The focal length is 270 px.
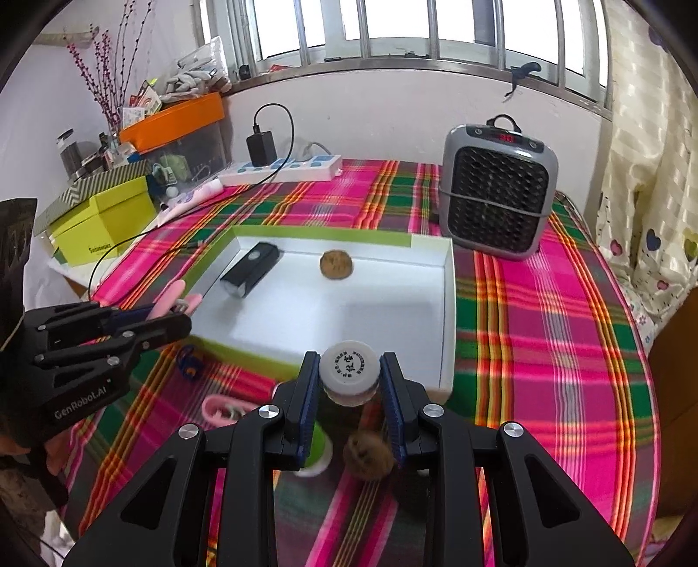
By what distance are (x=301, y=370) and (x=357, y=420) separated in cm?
8.1

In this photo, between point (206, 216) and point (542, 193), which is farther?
point (206, 216)

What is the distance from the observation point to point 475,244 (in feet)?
0.83

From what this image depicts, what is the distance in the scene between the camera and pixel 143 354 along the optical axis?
0.682ft

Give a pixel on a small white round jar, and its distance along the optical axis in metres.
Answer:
(348, 371), 0.108 metres

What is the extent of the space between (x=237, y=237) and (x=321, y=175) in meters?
0.20

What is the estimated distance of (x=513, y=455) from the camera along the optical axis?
52mm

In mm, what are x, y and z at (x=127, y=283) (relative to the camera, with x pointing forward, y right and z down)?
(295, -321, -13)

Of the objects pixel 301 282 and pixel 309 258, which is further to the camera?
pixel 309 258

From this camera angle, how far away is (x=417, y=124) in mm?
460

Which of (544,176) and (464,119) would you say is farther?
(464,119)

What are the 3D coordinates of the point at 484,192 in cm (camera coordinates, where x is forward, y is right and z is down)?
(21.5, 12.7, -9.2)

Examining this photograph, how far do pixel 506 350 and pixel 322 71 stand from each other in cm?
59.1

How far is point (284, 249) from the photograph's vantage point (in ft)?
0.94

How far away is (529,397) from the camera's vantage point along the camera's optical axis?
151mm

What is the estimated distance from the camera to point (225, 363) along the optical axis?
0.20 m

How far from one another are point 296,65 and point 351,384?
0.71 meters

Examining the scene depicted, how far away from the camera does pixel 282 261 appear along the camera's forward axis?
278 mm
